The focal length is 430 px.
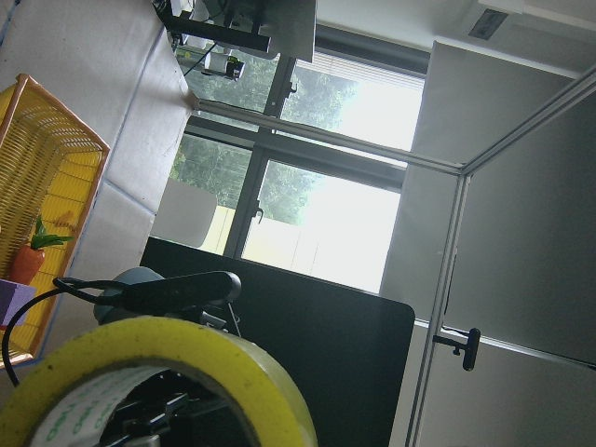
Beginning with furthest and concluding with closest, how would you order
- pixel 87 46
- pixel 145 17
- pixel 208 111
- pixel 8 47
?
pixel 208 111, pixel 145 17, pixel 87 46, pixel 8 47

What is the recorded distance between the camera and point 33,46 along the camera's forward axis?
0.639m

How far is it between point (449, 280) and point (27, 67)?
1.203 m

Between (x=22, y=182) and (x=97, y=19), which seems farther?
(x=97, y=19)

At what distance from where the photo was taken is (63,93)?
0.739 metres

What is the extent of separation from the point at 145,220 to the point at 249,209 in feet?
5.018

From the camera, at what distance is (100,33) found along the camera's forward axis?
801mm

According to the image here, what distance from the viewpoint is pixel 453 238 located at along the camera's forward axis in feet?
4.495

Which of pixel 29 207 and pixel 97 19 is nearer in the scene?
pixel 29 207

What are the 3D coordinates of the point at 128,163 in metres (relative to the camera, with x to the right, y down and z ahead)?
(-0.419, -0.154, 1.065)

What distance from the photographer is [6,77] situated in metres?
0.603

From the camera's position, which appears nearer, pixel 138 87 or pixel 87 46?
pixel 87 46

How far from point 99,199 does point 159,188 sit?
377 millimetres

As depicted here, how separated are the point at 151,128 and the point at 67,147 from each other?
0.410 m

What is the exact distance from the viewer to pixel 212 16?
1251 mm

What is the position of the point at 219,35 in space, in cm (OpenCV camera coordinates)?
(-21.6, -52.0, 118.4)

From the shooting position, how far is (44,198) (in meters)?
0.748

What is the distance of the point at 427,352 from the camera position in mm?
1368

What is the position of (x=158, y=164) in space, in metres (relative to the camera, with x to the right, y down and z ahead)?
(-0.411, -0.182, 1.277)

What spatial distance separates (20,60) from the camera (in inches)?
24.45

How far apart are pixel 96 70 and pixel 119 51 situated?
94 millimetres

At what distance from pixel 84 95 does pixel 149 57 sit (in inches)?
11.08

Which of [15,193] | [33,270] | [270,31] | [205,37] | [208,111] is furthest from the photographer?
[208,111]
